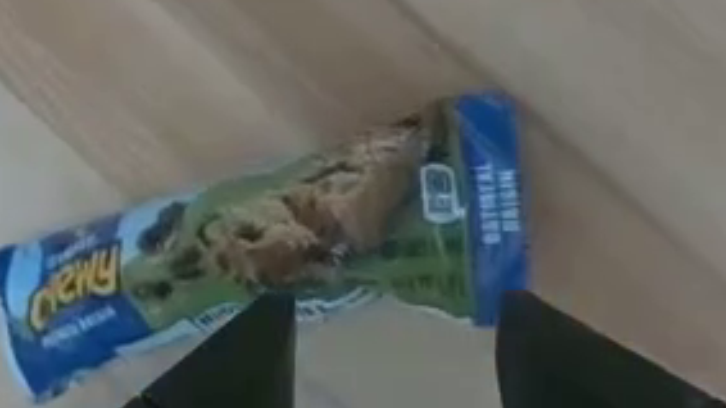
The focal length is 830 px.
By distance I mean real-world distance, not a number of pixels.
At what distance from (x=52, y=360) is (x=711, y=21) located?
153 mm

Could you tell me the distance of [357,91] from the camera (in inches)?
6.66

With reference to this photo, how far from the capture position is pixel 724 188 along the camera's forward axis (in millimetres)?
153

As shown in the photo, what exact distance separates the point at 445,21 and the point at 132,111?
0.246 feet

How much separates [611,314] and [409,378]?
0.046 m

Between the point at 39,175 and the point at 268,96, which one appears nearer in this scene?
the point at 268,96

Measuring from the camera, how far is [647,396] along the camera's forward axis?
7.7 centimetres

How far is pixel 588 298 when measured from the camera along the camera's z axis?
0.550ft

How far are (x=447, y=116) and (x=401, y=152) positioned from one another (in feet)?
0.037

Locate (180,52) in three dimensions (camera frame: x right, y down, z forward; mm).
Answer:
(-40, -33, 179)

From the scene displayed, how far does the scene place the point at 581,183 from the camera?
6.34 inches

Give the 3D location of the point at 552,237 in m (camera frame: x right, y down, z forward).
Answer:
(0.037, 0.006, 0.166)

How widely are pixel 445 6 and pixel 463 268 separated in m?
0.049

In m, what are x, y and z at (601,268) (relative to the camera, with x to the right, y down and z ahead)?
(0.046, 0.012, 0.165)

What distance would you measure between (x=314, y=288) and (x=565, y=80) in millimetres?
63

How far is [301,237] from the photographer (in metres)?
0.161

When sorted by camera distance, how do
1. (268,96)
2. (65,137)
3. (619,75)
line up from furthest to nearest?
(65,137), (268,96), (619,75)

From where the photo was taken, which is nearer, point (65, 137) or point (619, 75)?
point (619, 75)

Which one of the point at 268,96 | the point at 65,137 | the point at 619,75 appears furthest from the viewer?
the point at 65,137

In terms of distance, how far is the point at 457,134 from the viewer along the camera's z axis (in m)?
0.157

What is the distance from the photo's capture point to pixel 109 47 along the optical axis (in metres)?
0.184

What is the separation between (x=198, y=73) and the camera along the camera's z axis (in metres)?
0.179

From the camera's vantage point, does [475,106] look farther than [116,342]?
No
